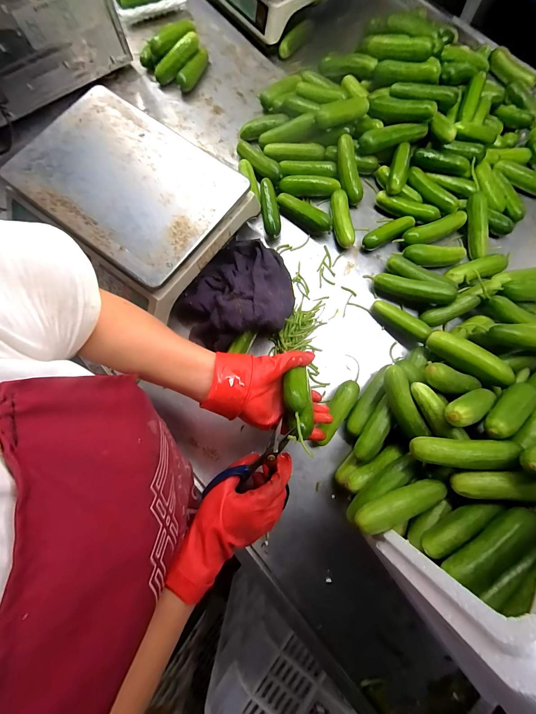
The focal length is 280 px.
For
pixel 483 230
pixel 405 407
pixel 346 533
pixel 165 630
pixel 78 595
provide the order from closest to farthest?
pixel 78 595 < pixel 165 630 < pixel 405 407 < pixel 346 533 < pixel 483 230

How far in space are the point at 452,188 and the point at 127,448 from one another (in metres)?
0.696

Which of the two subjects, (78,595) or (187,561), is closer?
(78,595)

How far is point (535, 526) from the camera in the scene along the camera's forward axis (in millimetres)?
292

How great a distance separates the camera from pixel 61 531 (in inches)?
6.71

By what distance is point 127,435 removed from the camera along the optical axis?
22.8 centimetres

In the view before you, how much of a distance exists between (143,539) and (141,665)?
0.172 meters

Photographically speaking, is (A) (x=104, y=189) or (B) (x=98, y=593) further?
(A) (x=104, y=189)

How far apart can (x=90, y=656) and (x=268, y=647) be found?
1.835 feet

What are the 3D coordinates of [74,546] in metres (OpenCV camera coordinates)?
(-0.120, 0.118, 0.174)

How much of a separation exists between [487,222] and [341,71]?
442 mm

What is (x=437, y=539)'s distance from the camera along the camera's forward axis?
0.303 meters

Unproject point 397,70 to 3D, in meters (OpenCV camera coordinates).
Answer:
(0.257, -0.571, 0.559)

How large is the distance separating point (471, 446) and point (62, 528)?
0.384 metres

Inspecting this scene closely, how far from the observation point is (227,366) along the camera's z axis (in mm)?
313

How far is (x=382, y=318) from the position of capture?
1.588 ft

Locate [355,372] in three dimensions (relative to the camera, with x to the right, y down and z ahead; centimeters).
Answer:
(14.6, 2.6, 47.0)

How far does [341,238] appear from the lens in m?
0.507

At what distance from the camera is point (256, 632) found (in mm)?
580

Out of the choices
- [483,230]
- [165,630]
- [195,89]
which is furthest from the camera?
[195,89]

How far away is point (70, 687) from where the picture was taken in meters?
0.167

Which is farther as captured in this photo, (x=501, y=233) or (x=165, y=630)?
(x=501, y=233)

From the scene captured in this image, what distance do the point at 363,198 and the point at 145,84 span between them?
545mm
